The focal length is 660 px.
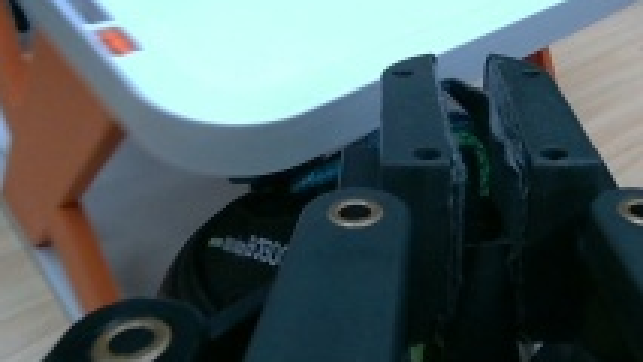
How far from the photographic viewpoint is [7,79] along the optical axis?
0.203m

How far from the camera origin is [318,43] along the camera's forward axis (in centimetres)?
13.8

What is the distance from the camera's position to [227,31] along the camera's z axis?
5.46 inches

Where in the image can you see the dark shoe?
[246,251]

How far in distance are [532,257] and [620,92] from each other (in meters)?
0.400

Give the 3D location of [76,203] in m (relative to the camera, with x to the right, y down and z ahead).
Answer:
(-0.073, 0.006, 0.211)

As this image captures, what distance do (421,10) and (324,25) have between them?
0.080ft

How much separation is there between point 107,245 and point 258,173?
19.8 centimetres

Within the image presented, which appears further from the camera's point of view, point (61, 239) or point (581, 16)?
point (61, 239)

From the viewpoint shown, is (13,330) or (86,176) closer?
(86,176)

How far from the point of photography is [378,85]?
11.1 centimetres

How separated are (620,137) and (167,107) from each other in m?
0.358

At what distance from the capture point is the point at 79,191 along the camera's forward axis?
19.6 cm

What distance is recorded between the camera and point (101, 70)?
0.407 feet

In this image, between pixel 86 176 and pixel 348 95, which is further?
pixel 86 176

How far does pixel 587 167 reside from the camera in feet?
0.260

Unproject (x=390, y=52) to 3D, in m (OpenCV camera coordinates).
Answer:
(0.013, -0.024, 0.120)

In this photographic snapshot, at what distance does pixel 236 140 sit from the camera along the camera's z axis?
11.3 centimetres
